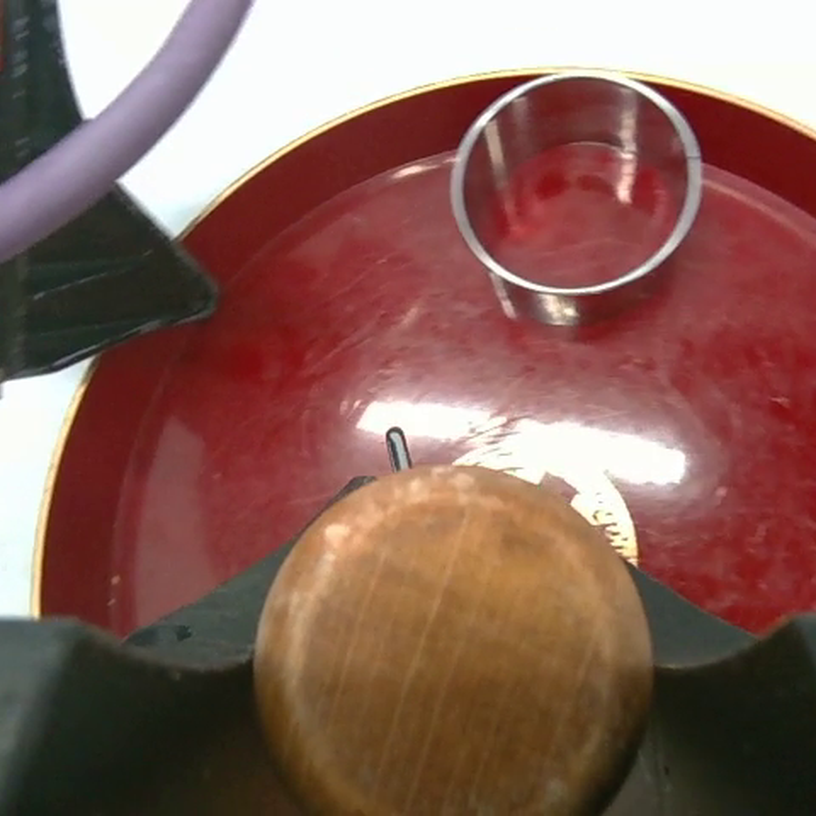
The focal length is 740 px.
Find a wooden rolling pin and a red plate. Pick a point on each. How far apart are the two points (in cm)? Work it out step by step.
Wooden rolling pin: pixel (456, 663), depth ~ 6.5 cm
Red plate: pixel (806, 437), depth ~ 22.2 cm
Gap in the image plane ~ 10.5 cm
Depth gap = 22.2 - 6.5 = 15.7 cm
Distance = sqrt(gap in the image plane**2 + depth gap**2) = sqrt(10.5**2 + 15.7**2) = 18.9 cm
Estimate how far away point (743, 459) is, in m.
0.224
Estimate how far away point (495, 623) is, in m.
0.066
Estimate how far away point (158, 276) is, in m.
0.233
